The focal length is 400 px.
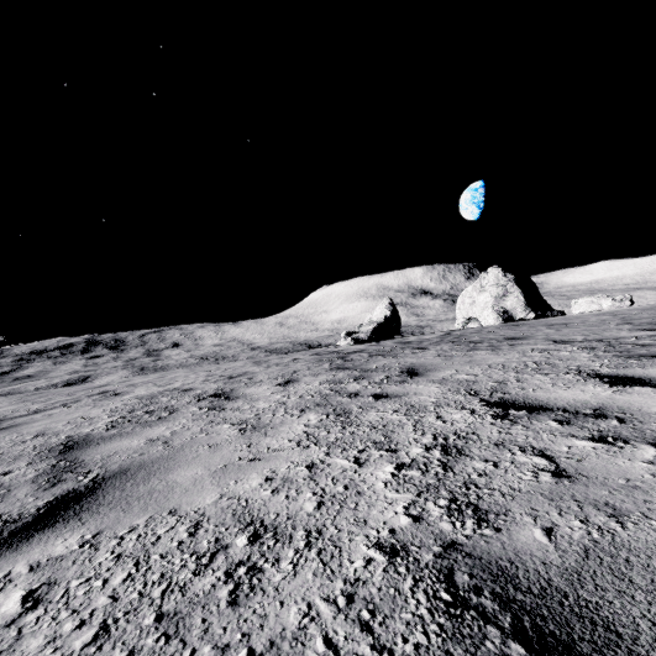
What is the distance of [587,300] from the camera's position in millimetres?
25652

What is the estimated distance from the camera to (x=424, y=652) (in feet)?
3.13

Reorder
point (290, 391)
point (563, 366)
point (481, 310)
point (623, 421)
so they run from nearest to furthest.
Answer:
1. point (623, 421)
2. point (563, 366)
3. point (290, 391)
4. point (481, 310)

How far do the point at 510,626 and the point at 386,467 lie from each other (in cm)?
118

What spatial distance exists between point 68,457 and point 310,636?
317 centimetres

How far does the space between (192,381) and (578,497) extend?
325 inches

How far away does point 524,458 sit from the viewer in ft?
6.67

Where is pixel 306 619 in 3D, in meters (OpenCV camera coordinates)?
(-0.06, 0.87, 1.11)

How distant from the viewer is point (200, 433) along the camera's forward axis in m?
3.61

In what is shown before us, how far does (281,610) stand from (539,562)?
0.83 m

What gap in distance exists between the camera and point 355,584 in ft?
4.06

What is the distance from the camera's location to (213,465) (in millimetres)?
2638

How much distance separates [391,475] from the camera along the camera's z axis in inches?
81.2

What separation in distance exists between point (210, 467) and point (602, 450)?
2.28m

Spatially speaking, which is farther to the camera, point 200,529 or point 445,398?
point 445,398

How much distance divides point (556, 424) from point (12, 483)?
380 cm

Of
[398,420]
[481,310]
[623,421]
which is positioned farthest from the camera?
[481,310]

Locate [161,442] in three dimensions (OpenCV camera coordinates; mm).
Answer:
(-1497, 1047, 3420)

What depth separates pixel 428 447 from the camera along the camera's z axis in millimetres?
2386

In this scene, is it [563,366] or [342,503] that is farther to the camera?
[563,366]

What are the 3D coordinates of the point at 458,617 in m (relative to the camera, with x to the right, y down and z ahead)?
(0.36, 0.80, 1.05)

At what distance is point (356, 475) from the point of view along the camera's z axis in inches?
83.7
